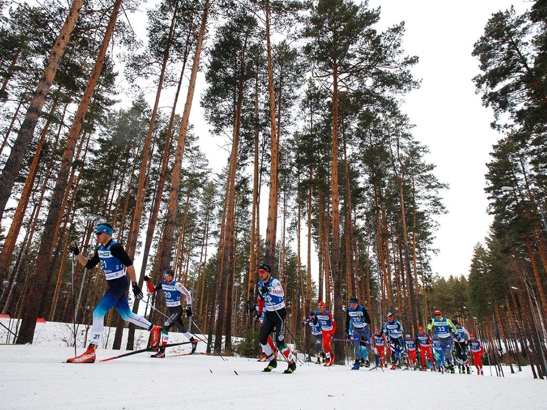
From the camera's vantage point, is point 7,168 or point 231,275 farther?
point 231,275

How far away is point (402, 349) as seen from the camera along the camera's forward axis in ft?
49.6

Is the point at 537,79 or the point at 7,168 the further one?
the point at 537,79

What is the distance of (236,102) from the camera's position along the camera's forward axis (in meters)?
16.7

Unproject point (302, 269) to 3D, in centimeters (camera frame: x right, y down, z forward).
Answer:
(527, 1155, 5027)

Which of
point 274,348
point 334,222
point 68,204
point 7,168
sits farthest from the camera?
point 68,204

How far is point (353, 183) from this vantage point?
75.1 ft

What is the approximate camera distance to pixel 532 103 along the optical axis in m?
15.5

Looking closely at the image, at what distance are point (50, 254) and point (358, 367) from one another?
32.8ft

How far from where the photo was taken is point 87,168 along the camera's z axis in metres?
21.5

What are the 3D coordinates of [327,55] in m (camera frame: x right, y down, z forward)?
(2.80, -7.79, 14.53)

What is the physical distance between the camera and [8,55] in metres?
17.0

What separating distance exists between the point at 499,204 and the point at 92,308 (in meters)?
39.2

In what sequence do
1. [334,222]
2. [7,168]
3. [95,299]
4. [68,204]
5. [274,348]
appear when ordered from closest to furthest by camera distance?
[274,348] → [7,168] → [334,222] → [68,204] → [95,299]

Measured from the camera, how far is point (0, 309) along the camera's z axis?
36.9m

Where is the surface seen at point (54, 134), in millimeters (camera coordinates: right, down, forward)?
(-15611, -5061, 20409)

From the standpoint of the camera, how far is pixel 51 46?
1196 centimetres

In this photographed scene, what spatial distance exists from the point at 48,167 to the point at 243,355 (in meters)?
20.0

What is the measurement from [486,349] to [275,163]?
5274 cm

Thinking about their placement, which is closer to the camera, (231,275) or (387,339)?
(387,339)

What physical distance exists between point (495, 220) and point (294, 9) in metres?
31.6

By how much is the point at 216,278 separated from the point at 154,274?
16.8m

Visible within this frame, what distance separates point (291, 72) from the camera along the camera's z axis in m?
17.1
